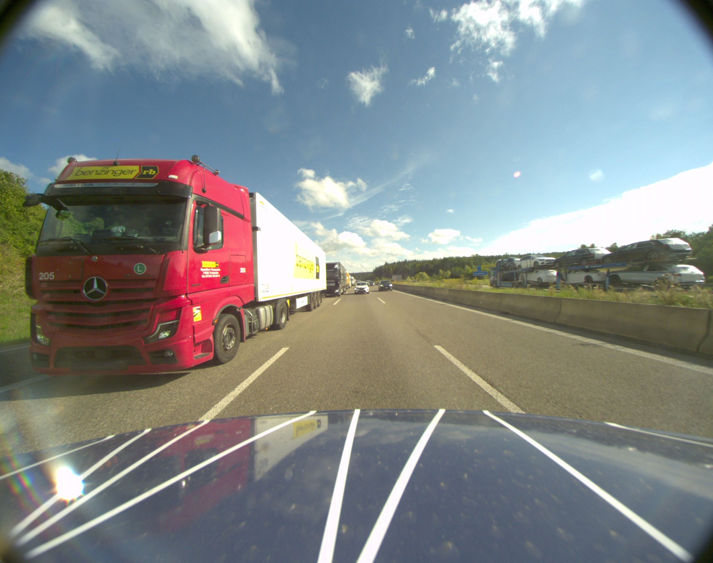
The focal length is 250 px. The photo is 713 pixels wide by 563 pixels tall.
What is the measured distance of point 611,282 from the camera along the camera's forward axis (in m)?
18.3

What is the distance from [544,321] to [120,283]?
37.4ft

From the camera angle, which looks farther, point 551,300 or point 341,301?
point 341,301

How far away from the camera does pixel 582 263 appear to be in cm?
2081

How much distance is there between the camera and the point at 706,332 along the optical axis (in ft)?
7.50

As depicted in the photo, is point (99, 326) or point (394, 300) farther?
point (394, 300)

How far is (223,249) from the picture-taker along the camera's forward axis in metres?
4.99

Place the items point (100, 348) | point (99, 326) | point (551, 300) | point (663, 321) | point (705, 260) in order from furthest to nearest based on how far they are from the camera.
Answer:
1. point (551, 300)
2. point (663, 321)
3. point (99, 326)
4. point (100, 348)
5. point (705, 260)

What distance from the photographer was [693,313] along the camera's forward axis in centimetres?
244

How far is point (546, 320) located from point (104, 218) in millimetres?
12598

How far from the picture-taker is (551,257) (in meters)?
24.0

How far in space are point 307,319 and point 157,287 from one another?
26.8 ft

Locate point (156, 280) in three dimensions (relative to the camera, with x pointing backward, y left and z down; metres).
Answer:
(-3.69, 2.96, -0.05)

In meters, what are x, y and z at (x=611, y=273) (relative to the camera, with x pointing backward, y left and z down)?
(-18.35, -18.59, -0.77)

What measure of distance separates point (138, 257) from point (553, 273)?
29696 mm

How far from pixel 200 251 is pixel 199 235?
106cm

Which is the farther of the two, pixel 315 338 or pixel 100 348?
pixel 315 338

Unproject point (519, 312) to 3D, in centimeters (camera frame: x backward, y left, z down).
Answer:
(-1039, -670, 115)

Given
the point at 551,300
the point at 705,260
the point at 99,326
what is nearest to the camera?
the point at 705,260

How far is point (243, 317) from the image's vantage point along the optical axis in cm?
590

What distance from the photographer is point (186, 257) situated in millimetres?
3983

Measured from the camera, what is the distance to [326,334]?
810cm

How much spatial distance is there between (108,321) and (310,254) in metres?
10.00
